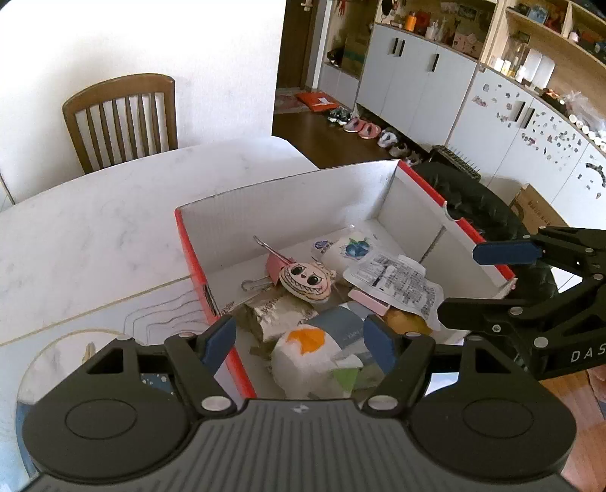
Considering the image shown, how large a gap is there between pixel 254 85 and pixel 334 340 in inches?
45.77

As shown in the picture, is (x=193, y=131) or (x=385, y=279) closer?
(x=385, y=279)

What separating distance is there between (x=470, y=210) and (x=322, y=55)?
269.4 cm

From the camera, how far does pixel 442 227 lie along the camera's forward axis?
0.998ft

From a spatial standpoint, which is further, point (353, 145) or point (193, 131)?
point (353, 145)

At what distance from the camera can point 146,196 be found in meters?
0.385

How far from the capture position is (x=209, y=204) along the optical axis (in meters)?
0.247

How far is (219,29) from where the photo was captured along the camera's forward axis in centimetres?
77.4

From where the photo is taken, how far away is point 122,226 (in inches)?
13.53

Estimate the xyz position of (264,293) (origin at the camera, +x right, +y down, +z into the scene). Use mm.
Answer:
(-36, 40, 276)

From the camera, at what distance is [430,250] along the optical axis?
0.334 meters

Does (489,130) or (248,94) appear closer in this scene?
(248,94)

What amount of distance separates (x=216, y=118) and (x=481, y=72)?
5.104 feet

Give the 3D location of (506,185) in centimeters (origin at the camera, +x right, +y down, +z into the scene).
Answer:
(125.2, -40.4, 134.7)

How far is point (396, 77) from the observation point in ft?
5.827

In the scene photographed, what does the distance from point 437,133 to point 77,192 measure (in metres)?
2.014

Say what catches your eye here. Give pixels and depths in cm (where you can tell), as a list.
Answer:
- printed sachet (398, 284): 26.9 cm
- white marble table (95, 227): 33.5 cm
- foil packet (277, 322): 24.1 cm
- white cardboard box (288, 212): 31.1 cm
- pink binder clip (275, 263)
- toothy plush doll (305, 282): 25.4 cm

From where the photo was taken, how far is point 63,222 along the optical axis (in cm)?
33.0
